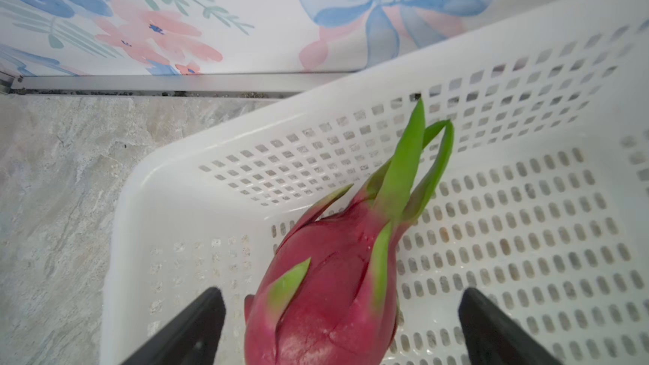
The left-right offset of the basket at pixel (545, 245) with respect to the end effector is 14.2 centimeters to the right.
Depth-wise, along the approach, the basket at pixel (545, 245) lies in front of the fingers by 7.3 centimeters.
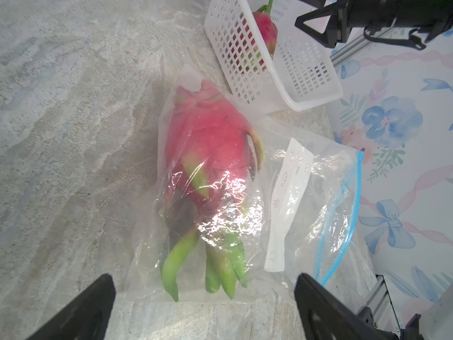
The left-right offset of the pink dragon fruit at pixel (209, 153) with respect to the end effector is 0.3 centimeters to the right.
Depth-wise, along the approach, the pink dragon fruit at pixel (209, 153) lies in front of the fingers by 9.5 centimeters.
